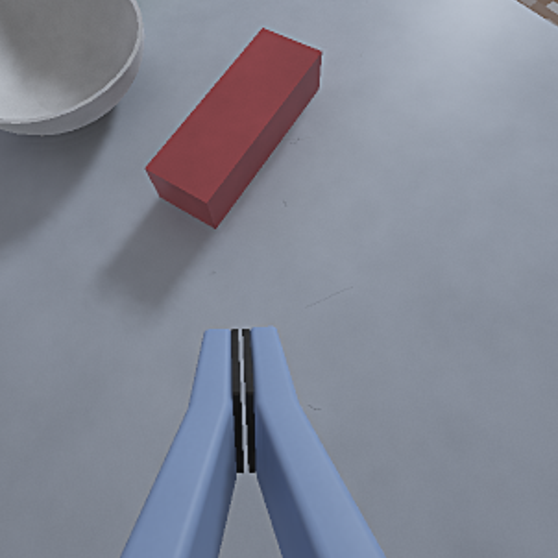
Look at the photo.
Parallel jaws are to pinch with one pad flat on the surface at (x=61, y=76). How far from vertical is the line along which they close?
0 degrees
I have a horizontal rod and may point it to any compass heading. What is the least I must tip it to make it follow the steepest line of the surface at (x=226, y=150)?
0 degrees
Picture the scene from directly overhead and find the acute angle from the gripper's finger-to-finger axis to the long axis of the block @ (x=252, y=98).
54 degrees
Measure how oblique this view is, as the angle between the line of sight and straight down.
19 degrees
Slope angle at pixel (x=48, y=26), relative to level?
46 degrees
